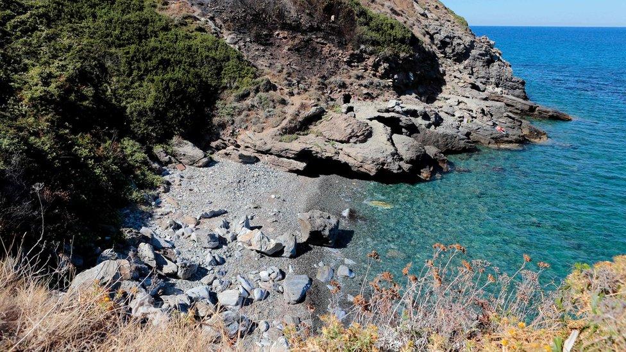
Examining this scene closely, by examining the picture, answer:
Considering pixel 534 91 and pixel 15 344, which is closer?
pixel 15 344

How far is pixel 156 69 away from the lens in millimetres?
22828

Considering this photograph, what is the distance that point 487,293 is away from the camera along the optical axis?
12695 millimetres

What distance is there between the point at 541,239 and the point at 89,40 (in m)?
26.5

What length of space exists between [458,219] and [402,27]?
71.2 feet

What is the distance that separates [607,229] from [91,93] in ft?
84.7

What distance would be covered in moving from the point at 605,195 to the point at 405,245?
531 inches

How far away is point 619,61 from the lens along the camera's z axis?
79750 millimetres

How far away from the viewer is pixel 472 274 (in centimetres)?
841

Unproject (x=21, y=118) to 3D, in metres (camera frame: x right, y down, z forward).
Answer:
(-11.90, -2.33, 15.20)

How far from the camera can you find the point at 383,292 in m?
7.19

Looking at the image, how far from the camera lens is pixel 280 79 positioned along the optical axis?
2647 centimetres

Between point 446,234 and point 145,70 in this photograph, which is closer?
point 446,234

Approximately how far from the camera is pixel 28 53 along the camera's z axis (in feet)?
61.6

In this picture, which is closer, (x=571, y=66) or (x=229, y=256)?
(x=229, y=256)

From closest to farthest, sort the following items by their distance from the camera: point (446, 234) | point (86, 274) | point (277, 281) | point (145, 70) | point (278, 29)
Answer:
point (86, 274), point (277, 281), point (446, 234), point (145, 70), point (278, 29)

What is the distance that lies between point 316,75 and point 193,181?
1446 centimetres

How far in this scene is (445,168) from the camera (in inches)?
925

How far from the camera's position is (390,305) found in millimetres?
7301

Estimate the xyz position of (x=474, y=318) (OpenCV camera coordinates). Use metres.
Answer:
(3.05, 2.68, 7.00)

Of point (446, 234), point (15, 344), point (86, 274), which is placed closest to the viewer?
point (15, 344)

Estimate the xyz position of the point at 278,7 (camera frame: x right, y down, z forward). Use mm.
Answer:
(-2801, -13771, 30391)

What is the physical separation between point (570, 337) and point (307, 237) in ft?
36.6
